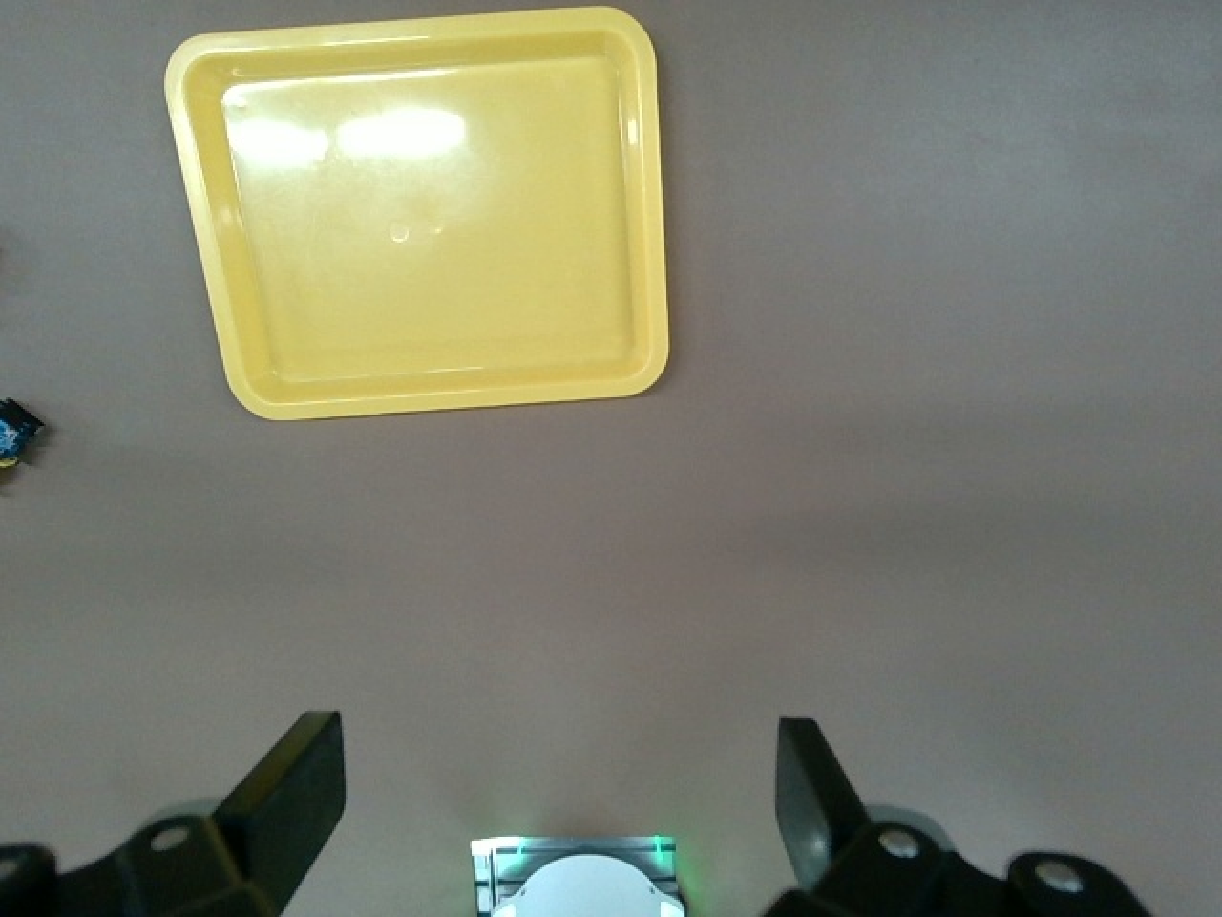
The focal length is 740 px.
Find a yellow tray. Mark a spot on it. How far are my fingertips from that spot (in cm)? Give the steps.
Where the fingertips would meet: pixel (567, 730), depth ~ 16.4 cm
Yellow tray: pixel (426, 195), depth ~ 54.4 cm
Ahead = object depth - fingertip depth = 54.4 - 16.4 = 38.0 cm
Right of the fingertips ~ -12.9 cm
Down from the fingertips ~ -25.6 cm
Distance = sqrt(ahead**2 + right**2 + down**2) = sqrt(38.0**2 + (-12.9)**2 + (-25.6)**2) = 47.6 cm
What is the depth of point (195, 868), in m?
0.100
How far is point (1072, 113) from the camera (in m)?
0.532
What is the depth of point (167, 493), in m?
0.608
